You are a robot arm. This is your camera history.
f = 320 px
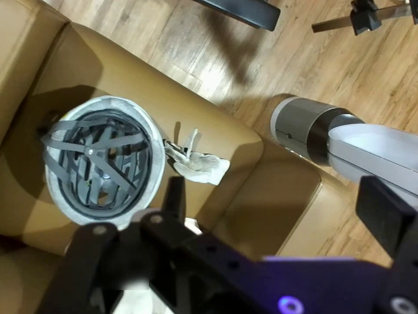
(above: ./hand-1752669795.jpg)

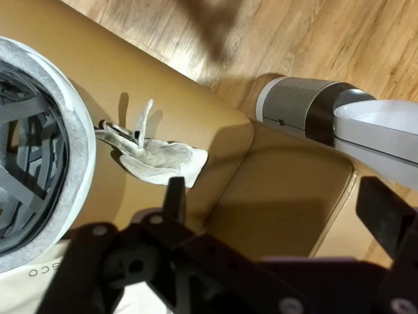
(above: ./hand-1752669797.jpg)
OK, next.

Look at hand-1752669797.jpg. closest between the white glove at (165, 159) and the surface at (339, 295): The surface at (339, 295).
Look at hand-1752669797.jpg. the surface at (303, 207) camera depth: 447 millimeters.
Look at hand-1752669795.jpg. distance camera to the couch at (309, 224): 668 millimeters.
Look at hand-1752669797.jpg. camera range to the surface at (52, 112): 357 millimeters.
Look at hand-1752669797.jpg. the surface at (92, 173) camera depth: 411 millimeters.
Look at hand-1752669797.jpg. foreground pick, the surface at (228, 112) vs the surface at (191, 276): The surface at (191, 276).
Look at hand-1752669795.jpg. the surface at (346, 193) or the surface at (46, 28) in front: The surface at (46, 28).
